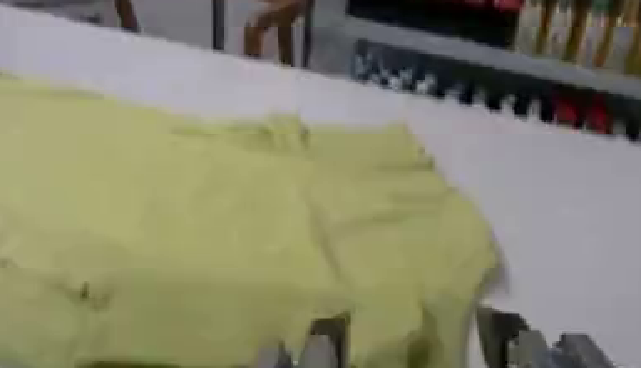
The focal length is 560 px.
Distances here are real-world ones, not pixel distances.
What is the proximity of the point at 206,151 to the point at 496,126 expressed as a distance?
0.320 meters

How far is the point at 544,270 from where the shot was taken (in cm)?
36.0

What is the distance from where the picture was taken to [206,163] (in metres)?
0.461

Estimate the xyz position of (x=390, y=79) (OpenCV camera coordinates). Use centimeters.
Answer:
(18.6, -27.1, 144.8)

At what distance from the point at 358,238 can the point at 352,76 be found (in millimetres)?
1225

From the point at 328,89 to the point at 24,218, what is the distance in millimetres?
381

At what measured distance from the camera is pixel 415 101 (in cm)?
66.4

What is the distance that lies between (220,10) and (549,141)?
1.817 m

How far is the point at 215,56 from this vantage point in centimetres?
74.7

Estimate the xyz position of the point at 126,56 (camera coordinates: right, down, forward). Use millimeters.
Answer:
(-229, -153, 714)

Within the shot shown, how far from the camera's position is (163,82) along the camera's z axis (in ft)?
2.092

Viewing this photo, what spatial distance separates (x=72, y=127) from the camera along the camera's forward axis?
1.659 ft

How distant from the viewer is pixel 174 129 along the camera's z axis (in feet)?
1.680

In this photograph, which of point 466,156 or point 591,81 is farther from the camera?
point 591,81

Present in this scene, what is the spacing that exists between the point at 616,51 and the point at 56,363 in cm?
130.3

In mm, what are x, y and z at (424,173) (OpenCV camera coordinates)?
(91, -9, 476)

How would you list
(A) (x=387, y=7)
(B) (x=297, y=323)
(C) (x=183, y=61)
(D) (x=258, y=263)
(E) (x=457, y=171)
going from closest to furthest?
(B) (x=297, y=323)
(D) (x=258, y=263)
(E) (x=457, y=171)
(C) (x=183, y=61)
(A) (x=387, y=7)

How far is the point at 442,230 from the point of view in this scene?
1.283 ft

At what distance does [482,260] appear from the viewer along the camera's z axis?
35.8cm

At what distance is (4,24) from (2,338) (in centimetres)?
63.2

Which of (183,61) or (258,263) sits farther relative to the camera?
(183,61)

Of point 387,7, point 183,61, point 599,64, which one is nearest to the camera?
point 183,61

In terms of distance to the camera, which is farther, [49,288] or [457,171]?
[457,171]
